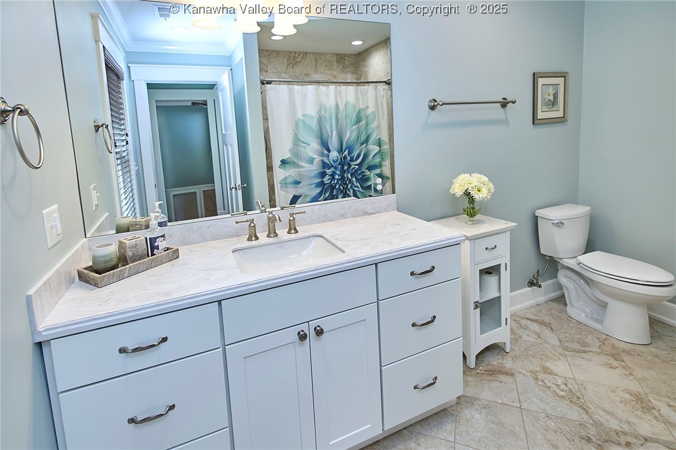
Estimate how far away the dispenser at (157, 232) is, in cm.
135.0
